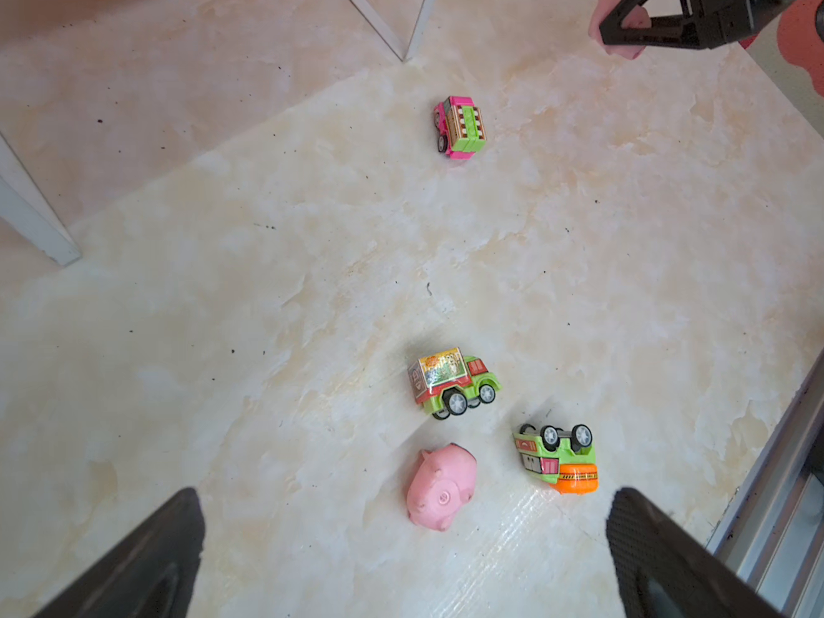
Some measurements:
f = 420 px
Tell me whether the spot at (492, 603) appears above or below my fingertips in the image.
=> below
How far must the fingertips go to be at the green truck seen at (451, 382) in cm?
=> 16.7cm
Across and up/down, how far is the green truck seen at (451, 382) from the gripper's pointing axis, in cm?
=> right: 2.9cm / down: 8.8cm
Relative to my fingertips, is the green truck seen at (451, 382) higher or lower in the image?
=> higher
